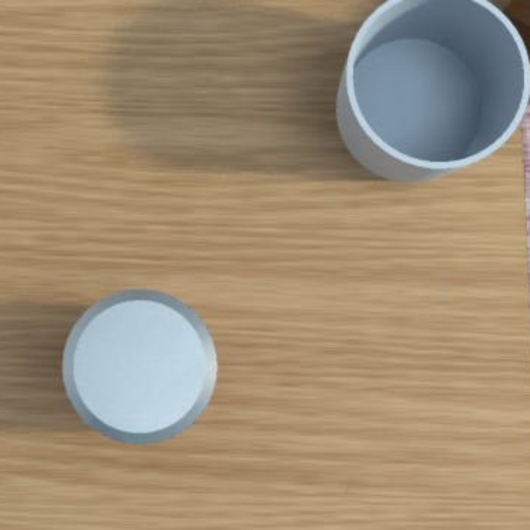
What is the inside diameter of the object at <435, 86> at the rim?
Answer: 67 millimeters
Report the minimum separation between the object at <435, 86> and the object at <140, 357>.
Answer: 100 millimeters
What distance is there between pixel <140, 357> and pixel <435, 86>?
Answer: 217 millimeters
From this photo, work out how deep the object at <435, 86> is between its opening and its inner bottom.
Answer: 62 millimeters
